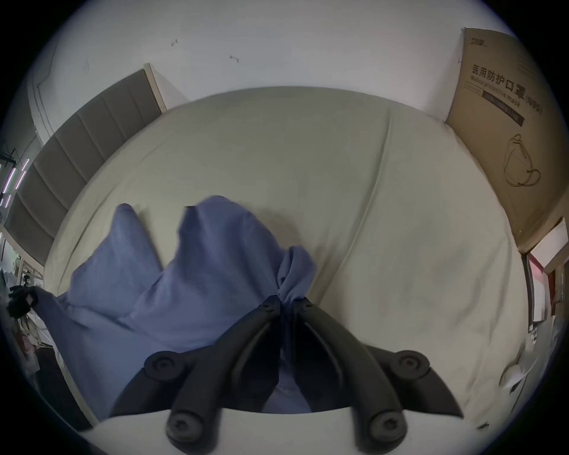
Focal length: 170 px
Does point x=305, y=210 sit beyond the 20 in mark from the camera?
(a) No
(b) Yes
(a)
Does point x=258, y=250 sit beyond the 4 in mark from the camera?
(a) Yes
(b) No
(a)
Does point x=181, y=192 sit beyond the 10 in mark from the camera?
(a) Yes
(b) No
(b)
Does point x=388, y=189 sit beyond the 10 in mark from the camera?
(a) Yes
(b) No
(b)
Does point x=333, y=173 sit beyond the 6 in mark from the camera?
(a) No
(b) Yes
(b)
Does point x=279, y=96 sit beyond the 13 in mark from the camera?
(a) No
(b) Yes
(b)
